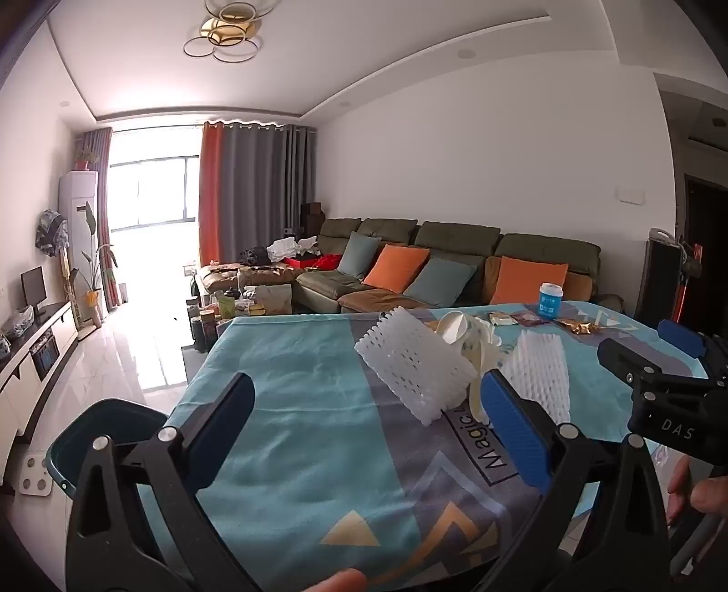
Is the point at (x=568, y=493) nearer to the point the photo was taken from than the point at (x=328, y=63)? yes
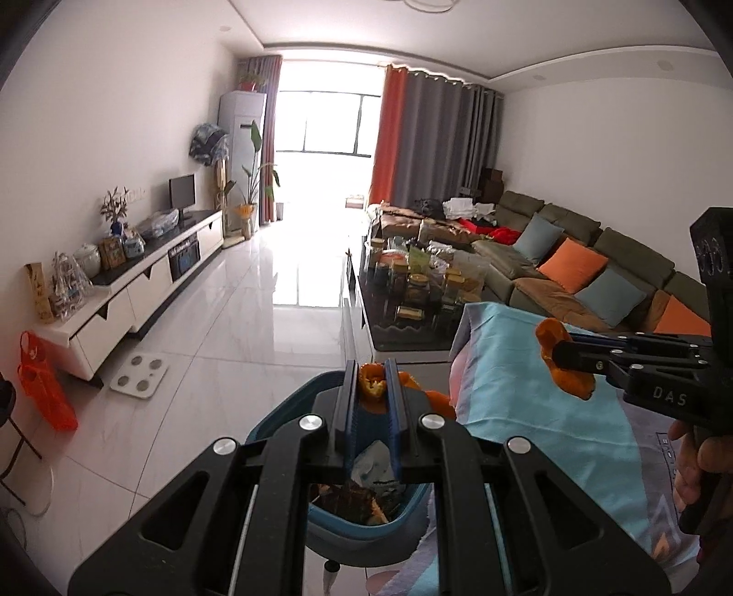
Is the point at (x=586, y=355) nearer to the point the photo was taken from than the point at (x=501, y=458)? no
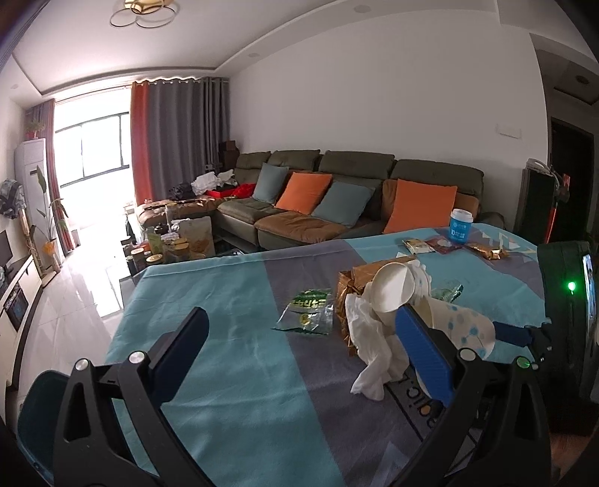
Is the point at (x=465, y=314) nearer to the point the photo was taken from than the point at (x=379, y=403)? no
